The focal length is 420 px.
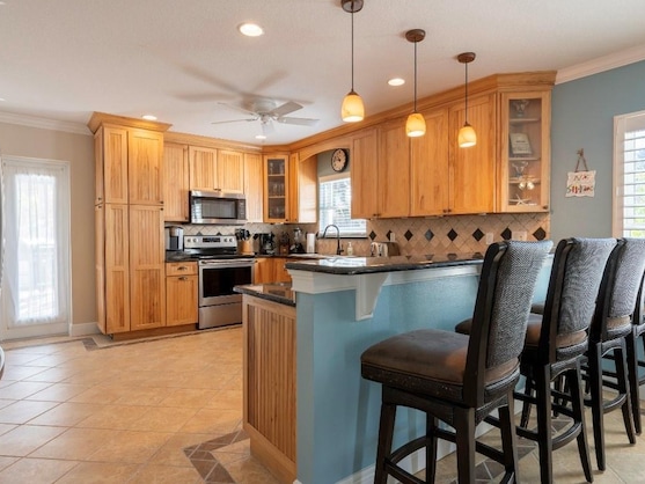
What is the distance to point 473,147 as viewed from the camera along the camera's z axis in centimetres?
378

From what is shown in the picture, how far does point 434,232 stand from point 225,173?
10.1 ft

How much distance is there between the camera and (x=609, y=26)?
2673 millimetres

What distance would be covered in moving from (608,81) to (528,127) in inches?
25.3

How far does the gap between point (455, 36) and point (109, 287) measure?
4259 millimetres

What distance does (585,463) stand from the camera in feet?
6.52

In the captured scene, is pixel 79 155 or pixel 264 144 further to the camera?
pixel 264 144

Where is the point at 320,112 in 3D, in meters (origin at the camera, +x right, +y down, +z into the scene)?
(-0.02, -1.42, 4.58)

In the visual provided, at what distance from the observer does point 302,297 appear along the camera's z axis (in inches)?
69.8

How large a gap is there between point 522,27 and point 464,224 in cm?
195

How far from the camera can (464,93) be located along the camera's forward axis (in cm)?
375

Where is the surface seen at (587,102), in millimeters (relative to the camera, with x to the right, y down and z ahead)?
(2126, -1119, 3292)

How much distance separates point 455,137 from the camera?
3932mm

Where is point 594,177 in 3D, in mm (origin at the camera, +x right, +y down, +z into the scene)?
(2146, -507, 3237)

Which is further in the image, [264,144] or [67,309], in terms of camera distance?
[264,144]

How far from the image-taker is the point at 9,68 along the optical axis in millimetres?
3382

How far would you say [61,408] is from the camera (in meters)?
2.99

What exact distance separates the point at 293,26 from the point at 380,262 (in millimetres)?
1753

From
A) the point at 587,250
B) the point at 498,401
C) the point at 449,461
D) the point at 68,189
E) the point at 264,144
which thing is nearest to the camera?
the point at 498,401

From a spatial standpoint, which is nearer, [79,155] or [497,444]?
[497,444]

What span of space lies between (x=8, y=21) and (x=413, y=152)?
3367mm

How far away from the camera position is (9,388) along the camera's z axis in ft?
11.1

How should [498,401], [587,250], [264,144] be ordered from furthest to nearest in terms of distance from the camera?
[264,144] → [587,250] → [498,401]
